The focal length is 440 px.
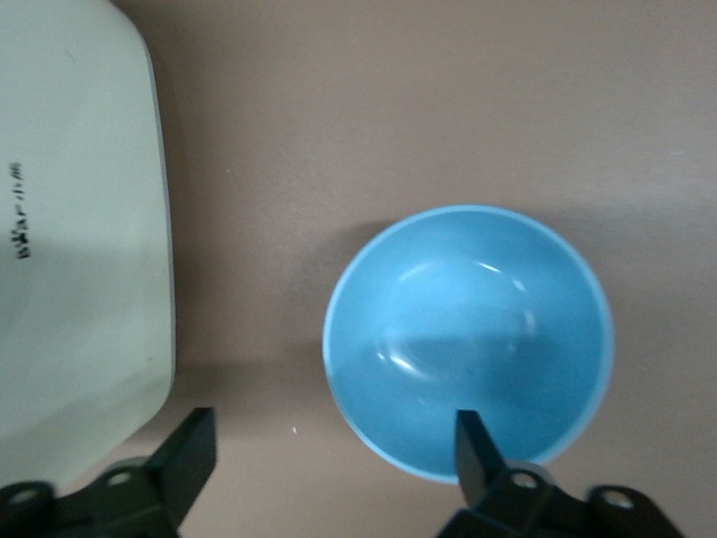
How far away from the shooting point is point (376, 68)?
0.820 feet

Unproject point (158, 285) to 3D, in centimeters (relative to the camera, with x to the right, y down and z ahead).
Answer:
(-10.6, 0.6, 22.6)

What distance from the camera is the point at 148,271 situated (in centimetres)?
21.6

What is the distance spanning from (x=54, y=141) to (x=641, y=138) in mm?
287

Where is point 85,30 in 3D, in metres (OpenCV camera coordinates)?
(-0.115, -0.101, 0.179)

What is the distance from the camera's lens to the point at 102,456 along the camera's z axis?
8.00 inches

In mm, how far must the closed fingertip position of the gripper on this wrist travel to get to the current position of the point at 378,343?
88

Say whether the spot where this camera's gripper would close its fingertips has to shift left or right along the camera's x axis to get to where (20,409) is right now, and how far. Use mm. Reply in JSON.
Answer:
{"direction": "left", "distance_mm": 102}

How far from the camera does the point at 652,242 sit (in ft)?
0.819

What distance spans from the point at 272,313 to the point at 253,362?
34 millimetres

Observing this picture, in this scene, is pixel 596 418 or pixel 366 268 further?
pixel 596 418

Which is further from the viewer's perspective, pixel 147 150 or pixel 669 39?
pixel 669 39

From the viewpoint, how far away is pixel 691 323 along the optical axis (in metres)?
0.252

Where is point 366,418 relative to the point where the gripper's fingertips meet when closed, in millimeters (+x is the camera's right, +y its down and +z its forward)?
(13, 11, 55)

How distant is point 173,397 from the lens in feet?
0.899

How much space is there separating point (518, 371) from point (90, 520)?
20.7 cm

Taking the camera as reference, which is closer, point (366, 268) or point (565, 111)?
point (366, 268)

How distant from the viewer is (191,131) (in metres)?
0.259

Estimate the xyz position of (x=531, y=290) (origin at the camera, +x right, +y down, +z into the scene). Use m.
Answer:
(0.091, 0.009, 0.232)

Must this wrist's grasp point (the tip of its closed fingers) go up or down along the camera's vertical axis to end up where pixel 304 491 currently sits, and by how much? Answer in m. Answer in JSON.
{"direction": "down", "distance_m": 0.076}

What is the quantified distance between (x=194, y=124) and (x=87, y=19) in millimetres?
80

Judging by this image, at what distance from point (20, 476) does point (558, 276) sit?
23.3 centimetres

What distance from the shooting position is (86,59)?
0.580ft

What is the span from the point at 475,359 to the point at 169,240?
18.4cm

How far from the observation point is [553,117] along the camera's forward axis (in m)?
0.247
